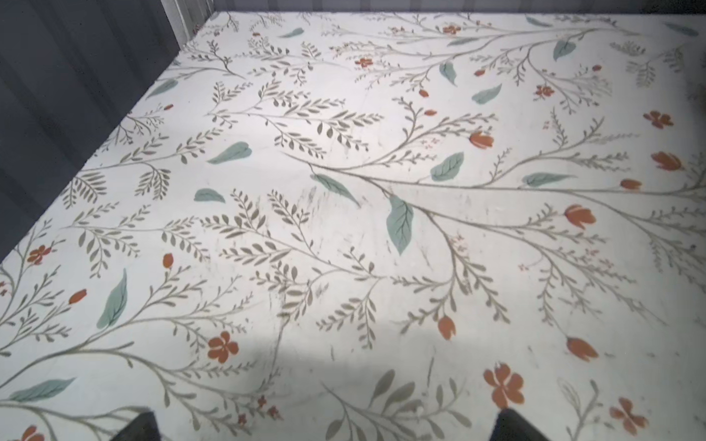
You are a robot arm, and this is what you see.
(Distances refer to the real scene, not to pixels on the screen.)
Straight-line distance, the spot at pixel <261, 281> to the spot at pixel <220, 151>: 11.2 cm.
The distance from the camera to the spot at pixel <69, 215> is 20.9 cm.
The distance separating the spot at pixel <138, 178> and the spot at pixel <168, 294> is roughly 9.9 cm.
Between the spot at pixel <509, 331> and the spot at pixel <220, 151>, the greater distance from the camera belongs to the spot at pixel <220, 151>.
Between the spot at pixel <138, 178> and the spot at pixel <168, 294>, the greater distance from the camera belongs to the spot at pixel <138, 178>.
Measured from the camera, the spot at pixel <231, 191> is 21.8 cm away.
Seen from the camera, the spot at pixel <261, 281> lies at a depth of 17.8 cm.
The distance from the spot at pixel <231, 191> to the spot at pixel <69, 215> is 11.0 cm.
